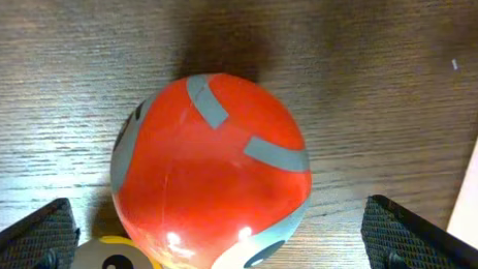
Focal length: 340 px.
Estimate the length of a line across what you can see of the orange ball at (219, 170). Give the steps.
Physical size ≈ 5.2 cm
Edge pixels: (122, 220), (298, 131)
Size in the image = √((298 - 122)² + (220 - 131)²) = 197 px
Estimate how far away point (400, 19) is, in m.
0.112
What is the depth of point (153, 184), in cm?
8.1
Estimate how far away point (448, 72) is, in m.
0.119
